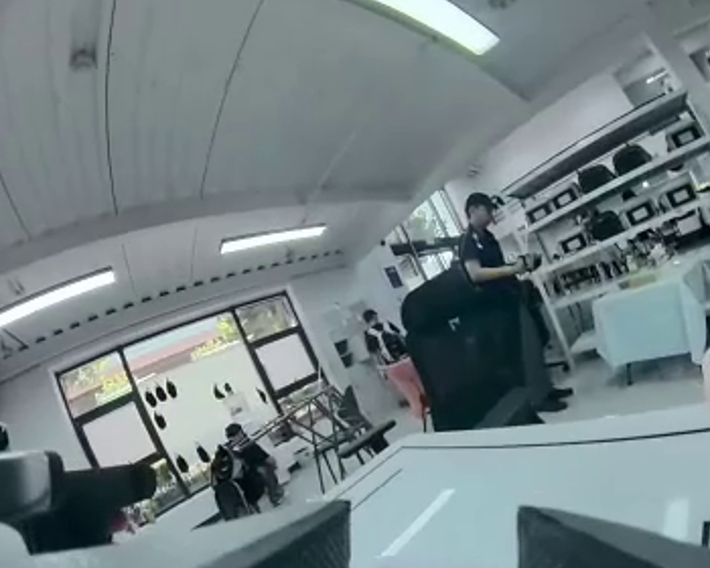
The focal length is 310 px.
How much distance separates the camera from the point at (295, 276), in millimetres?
Estimated at 5030 mm.
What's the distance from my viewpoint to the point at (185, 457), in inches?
It's 143.7 in away.
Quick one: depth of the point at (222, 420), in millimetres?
I'd estimate 4087 mm.
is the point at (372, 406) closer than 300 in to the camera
Yes.
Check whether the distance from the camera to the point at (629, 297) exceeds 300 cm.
No.
